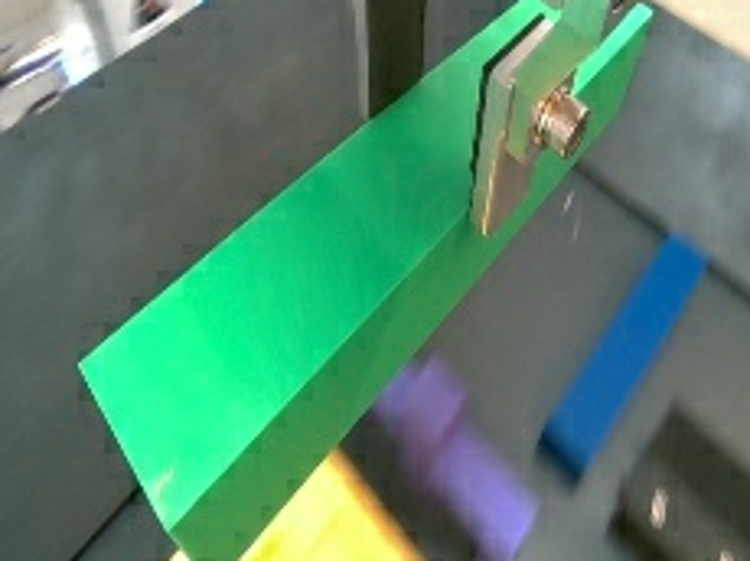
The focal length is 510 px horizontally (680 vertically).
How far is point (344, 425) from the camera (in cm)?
15.7
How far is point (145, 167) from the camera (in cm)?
38.2
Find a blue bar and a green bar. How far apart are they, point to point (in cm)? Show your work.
Blue bar: at (598, 396), depth ≈ 38.7 cm
Green bar: at (239, 379), depth ≈ 12.6 cm
Offset in the image plane ≈ 19.6 cm
Depth offset = 38.7 − 12.6 = 26.1 cm
Straight-line distance = √(offset in the image plane² + depth offset²) = √(19.6² + 26.1²) = 32.6 cm
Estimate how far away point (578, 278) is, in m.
0.485
